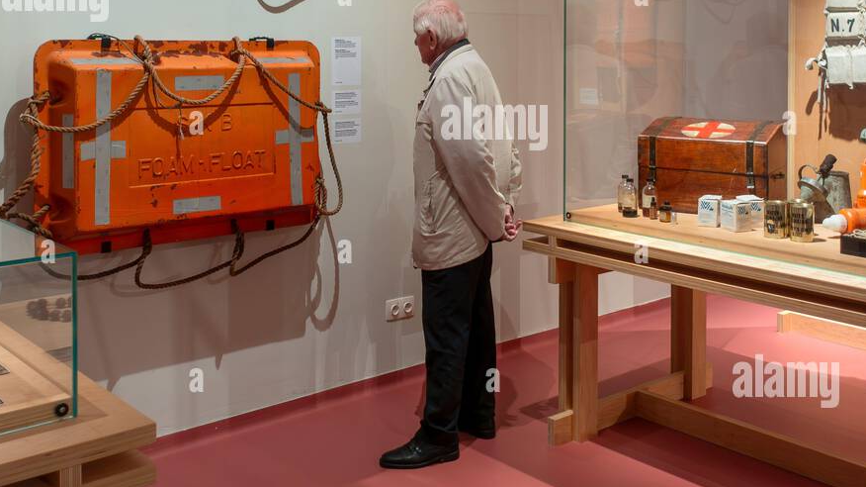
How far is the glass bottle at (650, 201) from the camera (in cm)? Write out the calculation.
Edge pixels: (650, 178), (650, 219)
Physical size ≈ 14.3 cm
Size in the image = 219 - 178 = 41 px
Focal length ≈ 1020 px
Depth = focal length × physical size / size in the image = 1020 × 14.3 / 41 = 355.8 cm
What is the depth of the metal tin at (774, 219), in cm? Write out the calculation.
Edge pixels: (775, 199), (775, 238)
Physical size ≈ 12.2 cm
Size in the image = 238 - 199 = 39 px
Depth = focal length × physical size / size in the image = 1020 × 12.2 / 39 = 319.1 cm
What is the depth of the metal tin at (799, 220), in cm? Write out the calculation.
Edge pixels: (800, 198), (801, 242)
Physical size ≈ 13.2 cm
Size in the image = √((801 - 800)² + (242 - 198)²) = 44 px
Depth = focal length × physical size / size in the image = 1020 × 13.2 / 44 = 306.0 cm
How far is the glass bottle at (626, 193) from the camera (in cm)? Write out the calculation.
Edge pixels: (627, 174), (626, 217)
Physical size ≈ 15.3 cm
Size in the image = √((627 - 626)² + (217 - 174)²) = 43 px
Depth = focal length × physical size / size in the image = 1020 × 15.3 / 43 = 362.9 cm
